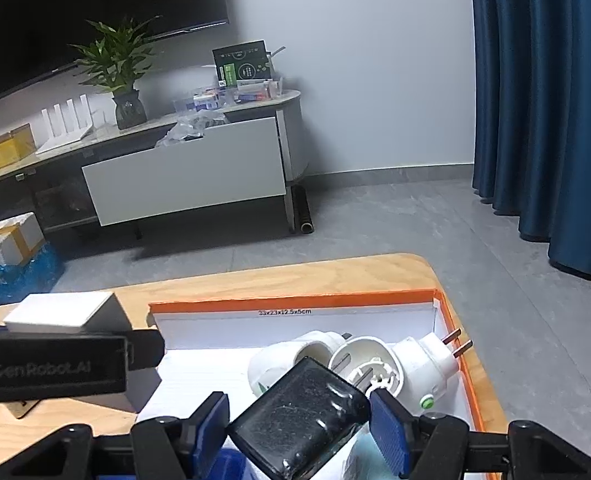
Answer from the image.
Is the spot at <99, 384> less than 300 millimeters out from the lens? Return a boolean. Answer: true
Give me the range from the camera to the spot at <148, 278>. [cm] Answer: 121.8 centimeters
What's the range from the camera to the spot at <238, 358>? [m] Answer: 0.302 meters
